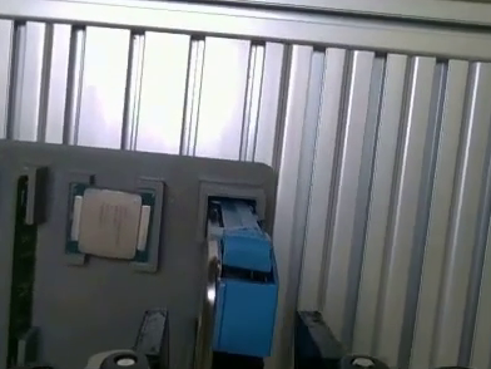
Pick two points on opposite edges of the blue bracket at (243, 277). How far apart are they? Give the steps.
True size: about 2.1 cm
Edge pixels: (221, 277), (277, 279)
Size in pixels = sqrt((277 - 221)^2 + (279 - 277)^2) = 56 px
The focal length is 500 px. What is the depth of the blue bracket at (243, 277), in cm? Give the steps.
Distance = focal length * true size / size in pixels = 500 * 2.1 / 56 = 18.8 cm
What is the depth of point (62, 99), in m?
0.32
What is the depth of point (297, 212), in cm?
32.6
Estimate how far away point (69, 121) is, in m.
0.33
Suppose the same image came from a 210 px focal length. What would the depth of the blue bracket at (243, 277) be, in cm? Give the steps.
Distance = focal length * true size / size in pixels = 210 * 2.1 / 56 = 7.9 cm
